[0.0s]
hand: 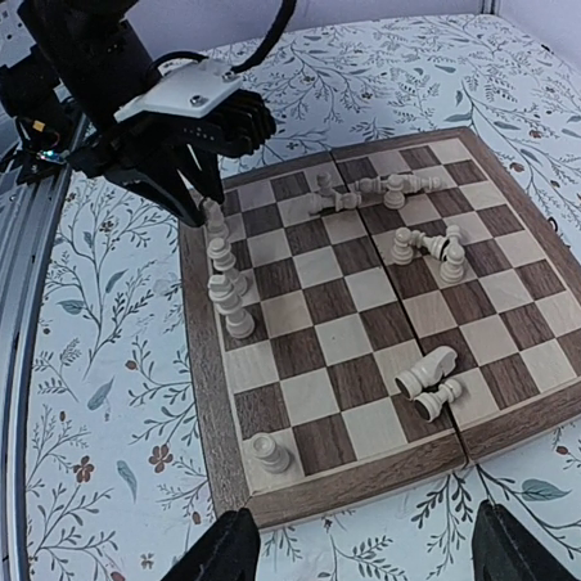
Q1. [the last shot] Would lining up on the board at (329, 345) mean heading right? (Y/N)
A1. N

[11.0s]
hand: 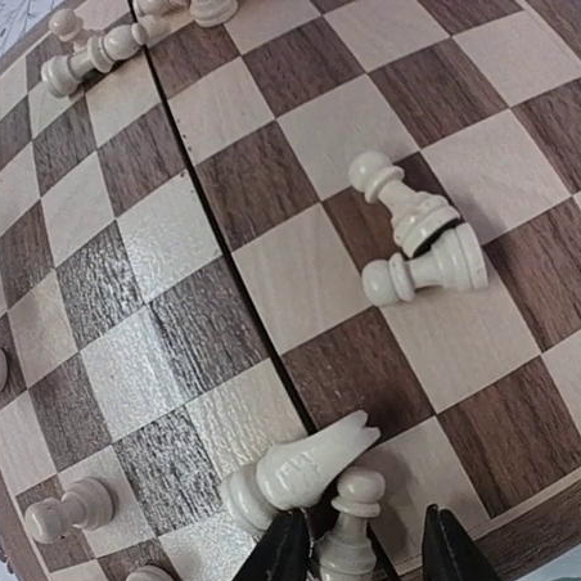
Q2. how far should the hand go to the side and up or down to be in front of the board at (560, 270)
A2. right: 5.0 centimetres / up: 5.2 centimetres

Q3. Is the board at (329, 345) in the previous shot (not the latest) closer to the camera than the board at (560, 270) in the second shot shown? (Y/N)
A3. N

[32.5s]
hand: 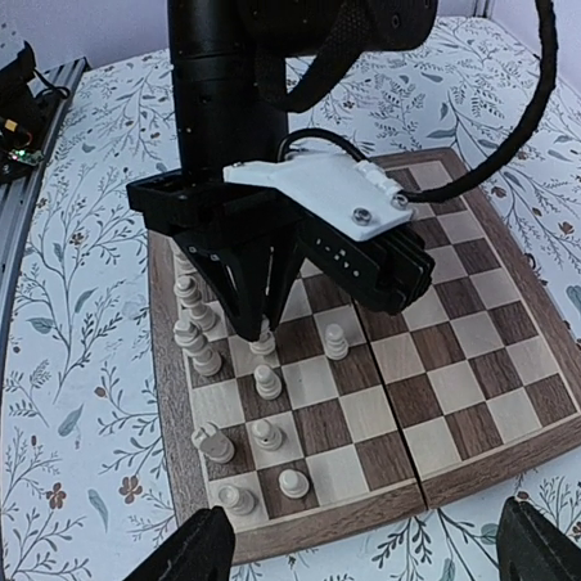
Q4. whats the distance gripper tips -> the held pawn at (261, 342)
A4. 18.6 centimetres

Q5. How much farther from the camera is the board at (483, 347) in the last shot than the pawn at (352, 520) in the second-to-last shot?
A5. 19.2 centimetres

